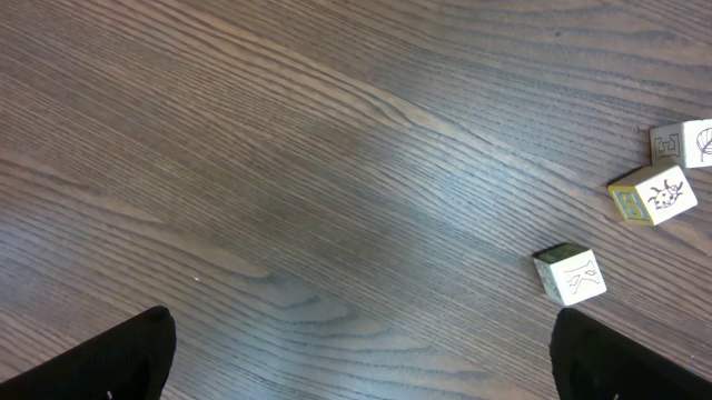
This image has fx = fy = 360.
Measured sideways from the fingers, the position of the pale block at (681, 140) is 21.3 cm to the right.
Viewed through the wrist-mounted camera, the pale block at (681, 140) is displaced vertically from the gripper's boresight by 0.4 cm up.
